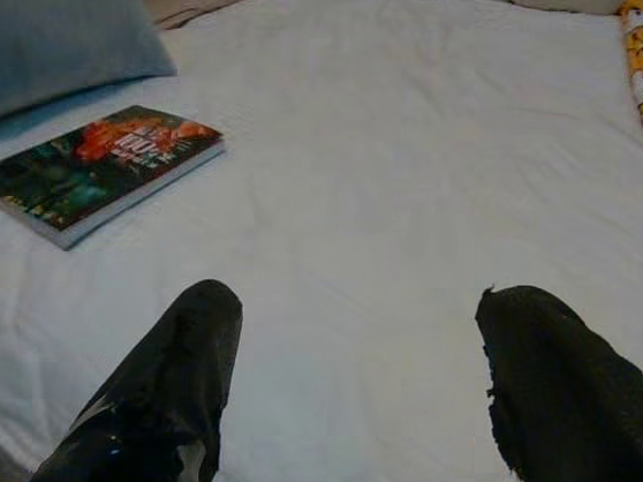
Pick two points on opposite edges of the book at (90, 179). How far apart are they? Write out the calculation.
Real size ≈ 20.6 cm
Edge pixels: (10, 214), (212, 128)
Size in the image = sqrt((212 - 10)^2 + (214 - 128)^2) = 220 px
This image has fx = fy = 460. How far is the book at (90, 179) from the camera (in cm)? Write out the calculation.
Distance from the camera = focal length * real size / size in the image = 460 * 20.6 / 220 = 43.1 cm
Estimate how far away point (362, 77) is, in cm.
66.0
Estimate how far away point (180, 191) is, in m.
0.436
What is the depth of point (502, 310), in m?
0.093
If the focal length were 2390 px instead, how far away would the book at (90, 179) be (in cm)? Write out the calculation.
Distance from the camera = focal length * real size / size in the image = 2390 * 20.6 / 220 = 223.8 cm
